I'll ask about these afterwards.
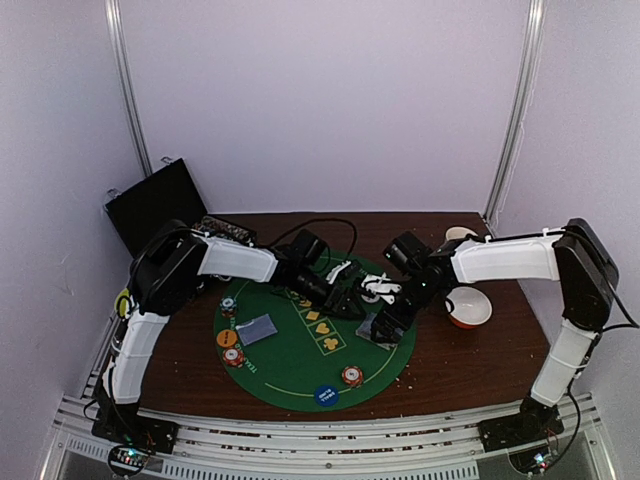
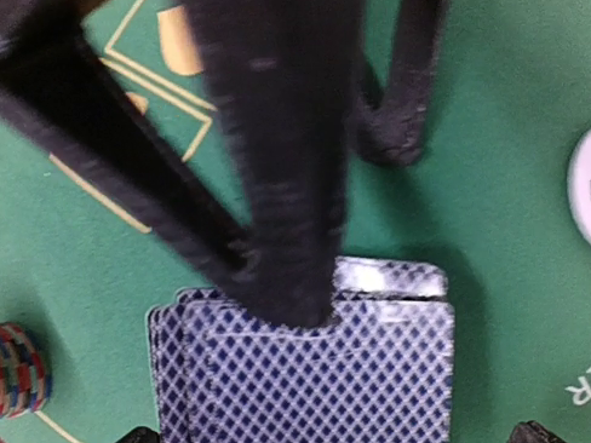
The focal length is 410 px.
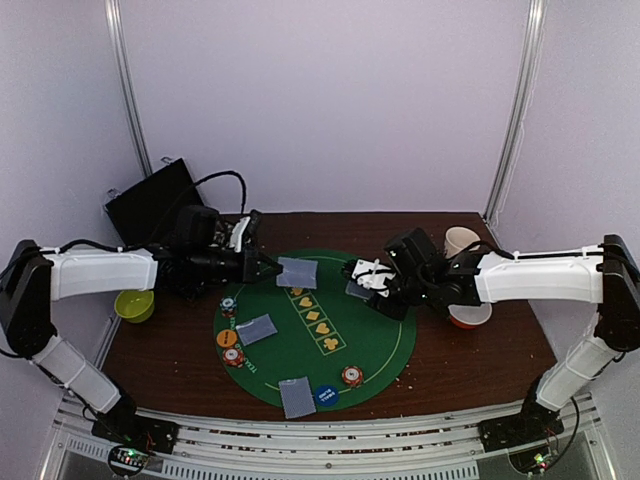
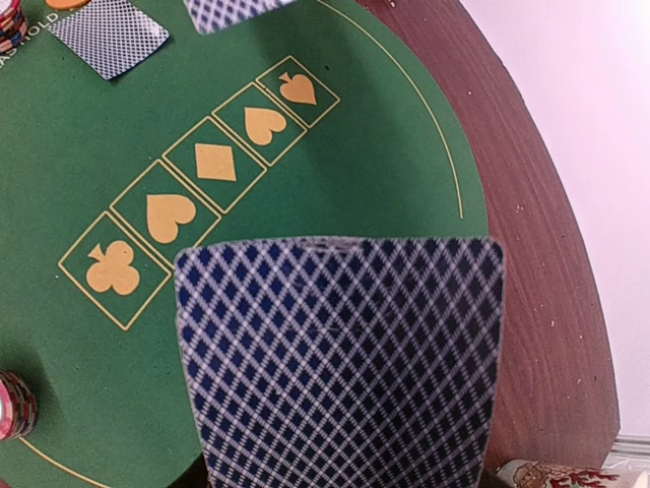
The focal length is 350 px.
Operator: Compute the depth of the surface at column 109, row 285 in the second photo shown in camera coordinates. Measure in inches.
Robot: 5.2 inches
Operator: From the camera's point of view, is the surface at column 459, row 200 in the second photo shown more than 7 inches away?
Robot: no
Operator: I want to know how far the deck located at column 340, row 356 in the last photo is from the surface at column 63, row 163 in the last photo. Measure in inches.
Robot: 8.1 inches
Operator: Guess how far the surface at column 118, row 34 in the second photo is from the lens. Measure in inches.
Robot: 5.3 inches
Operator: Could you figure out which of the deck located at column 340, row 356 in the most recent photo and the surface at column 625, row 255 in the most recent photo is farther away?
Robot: the surface at column 625, row 255 in the most recent photo
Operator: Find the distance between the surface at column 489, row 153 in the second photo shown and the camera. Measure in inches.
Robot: 4.5 inches
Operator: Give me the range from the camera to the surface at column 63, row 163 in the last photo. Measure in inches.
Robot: 6.4 inches
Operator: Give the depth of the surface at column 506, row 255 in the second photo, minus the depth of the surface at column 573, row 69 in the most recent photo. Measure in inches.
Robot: -8.9 inches
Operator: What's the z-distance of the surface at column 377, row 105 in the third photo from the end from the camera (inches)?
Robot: 4.6 inches
